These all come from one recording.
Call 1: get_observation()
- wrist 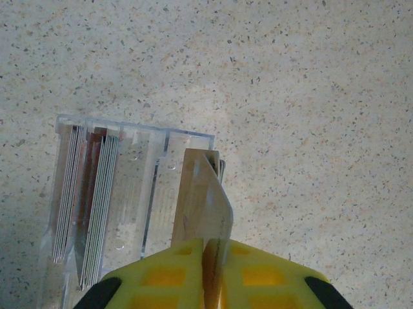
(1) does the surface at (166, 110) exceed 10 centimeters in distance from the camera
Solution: yes
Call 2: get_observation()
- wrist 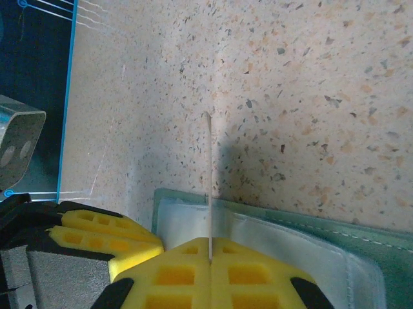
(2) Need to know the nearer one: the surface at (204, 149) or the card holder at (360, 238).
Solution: The card holder at (360, 238) is in front.
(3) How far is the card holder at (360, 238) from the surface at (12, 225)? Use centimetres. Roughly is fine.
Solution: I get 16 centimeters.
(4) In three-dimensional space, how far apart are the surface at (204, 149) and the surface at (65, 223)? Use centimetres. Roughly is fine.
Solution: Roughly 9 centimeters in a straight line.
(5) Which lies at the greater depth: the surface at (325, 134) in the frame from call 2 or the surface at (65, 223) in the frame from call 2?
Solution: Farther: the surface at (65, 223) in the frame from call 2
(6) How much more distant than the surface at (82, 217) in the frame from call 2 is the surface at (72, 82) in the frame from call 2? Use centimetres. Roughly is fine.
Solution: Around 35 centimeters, I think.
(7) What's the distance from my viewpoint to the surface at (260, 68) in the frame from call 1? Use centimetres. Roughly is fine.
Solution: I'd say 23 centimeters.
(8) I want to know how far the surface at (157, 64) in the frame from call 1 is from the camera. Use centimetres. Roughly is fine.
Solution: Somewhere near 21 centimeters.
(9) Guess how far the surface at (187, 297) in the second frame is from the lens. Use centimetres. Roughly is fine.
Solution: Its depth is about 6 centimeters.
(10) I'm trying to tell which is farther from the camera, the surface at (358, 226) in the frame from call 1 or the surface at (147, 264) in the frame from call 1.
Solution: The surface at (358, 226) in the frame from call 1 is deeper.
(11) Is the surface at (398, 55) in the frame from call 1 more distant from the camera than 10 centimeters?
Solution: yes
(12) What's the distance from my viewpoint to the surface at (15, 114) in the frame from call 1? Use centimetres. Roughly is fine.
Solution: Approximately 19 centimeters.
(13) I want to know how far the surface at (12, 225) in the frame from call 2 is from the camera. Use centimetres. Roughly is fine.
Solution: The camera is 13 centimeters from the surface at (12, 225) in the frame from call 2.
